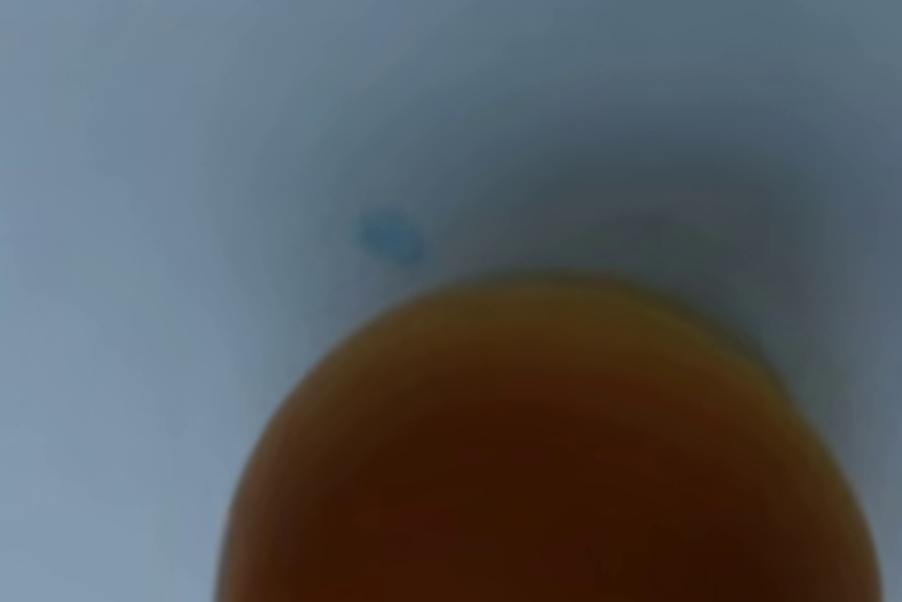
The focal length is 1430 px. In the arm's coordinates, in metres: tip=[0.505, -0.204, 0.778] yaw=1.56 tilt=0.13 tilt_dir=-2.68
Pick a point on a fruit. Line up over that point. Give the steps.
Fruit: at (548, 524)
Going straight down, the gripper lands at: (511, 470)
Offset right in the image ≈ 0.003 m
Offset up in the image ≈ -0.005 m
Image right, in the arm's axes = (cos(yaw), sin(yaw)) = (cos(1.56), sin(1.56)) = (0.011, 1.000)
Image up, in the arm's axes = (-sin(yaw), cos(yaw)) = (-1.000, 0.011)
Move = offset right · image right + offset up · image up = 0.003 · (0.011, 1.000) + (-0.005) · (-1.000, 0.011) = (0.005, 0.003) m
Goal = tip + move = (0.505, -0.204) + (0.005, 0.003) = (0.510, -0.201) m
Length of the move = √(0.005² + 0.003²) = 0.006 m
Lined up to begin with (within 0.02 m)? 0.006 < 0.02, so yes
